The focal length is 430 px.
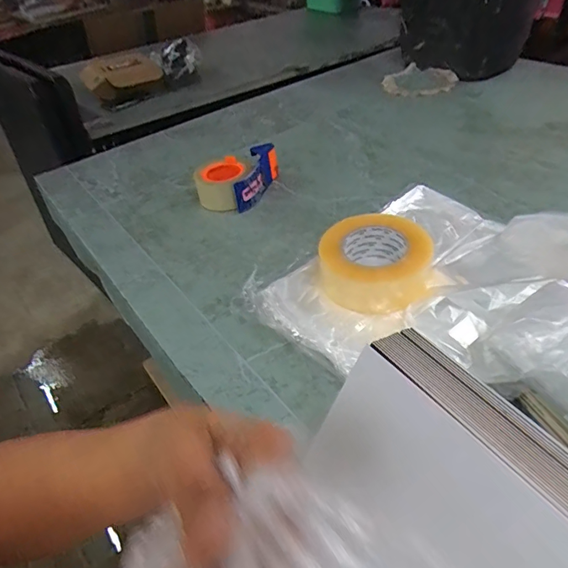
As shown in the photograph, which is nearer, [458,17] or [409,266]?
[409,266]

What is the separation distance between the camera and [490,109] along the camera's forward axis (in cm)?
96.2

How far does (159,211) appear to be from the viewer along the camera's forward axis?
2.503 ft

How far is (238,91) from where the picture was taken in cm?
162.3

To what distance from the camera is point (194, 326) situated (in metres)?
0.543

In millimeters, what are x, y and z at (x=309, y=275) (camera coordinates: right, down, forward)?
(32, -10, 542)

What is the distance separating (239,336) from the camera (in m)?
0.528

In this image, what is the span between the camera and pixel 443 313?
45.6 centimetres

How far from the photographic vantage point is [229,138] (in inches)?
36.10

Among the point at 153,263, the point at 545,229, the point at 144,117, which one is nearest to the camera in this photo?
the point at 545,229

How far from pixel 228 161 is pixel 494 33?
76.9 centimetres

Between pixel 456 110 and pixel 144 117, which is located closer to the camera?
pixel 456 110

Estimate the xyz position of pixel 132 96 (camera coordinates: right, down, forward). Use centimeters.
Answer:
(-60.8, -75.5, 172.5)

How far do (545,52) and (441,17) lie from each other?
1237 millimetres

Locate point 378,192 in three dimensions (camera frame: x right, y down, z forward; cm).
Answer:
(16.8, -16.2, 75.9)

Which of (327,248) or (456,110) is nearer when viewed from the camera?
(327,248)

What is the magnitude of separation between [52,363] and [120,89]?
3.662 ft

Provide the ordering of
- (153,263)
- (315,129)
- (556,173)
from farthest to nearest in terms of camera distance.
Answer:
(315,129) > (556,173) > (153,263)

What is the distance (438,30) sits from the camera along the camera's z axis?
3.620ft

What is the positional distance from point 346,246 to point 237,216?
0.843 ft

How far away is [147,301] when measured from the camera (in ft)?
1.949

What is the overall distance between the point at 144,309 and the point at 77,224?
12.54 inches

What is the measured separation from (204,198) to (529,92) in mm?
820
